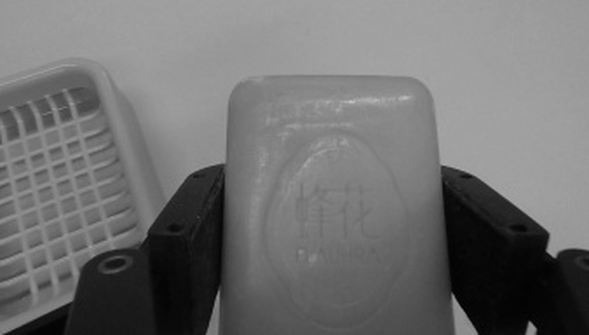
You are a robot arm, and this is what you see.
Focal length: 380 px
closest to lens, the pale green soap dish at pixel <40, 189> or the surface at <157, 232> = the surface at <157, 232>
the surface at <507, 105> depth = 0.229 m
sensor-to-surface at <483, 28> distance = 0.253 m
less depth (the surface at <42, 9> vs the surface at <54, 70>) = the surface at <54, 70>
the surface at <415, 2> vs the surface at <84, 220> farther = the surface at <415, 2>
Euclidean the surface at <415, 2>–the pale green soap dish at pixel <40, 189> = 0.251 m
